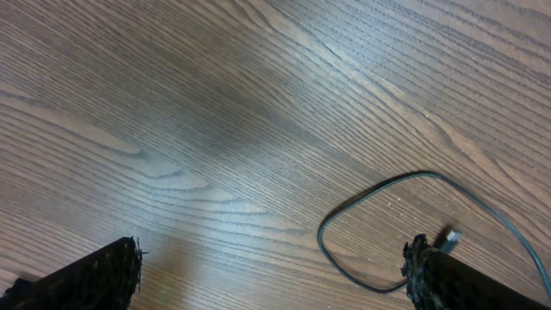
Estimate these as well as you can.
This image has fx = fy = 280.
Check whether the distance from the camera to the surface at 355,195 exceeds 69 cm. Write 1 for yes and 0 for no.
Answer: 0
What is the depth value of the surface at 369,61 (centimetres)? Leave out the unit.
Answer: 23.4
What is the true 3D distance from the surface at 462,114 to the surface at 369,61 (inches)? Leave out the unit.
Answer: 4.1
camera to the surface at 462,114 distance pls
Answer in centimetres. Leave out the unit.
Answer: 25.5
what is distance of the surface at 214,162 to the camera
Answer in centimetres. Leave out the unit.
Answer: 26.2
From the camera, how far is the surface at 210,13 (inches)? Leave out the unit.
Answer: 8.5
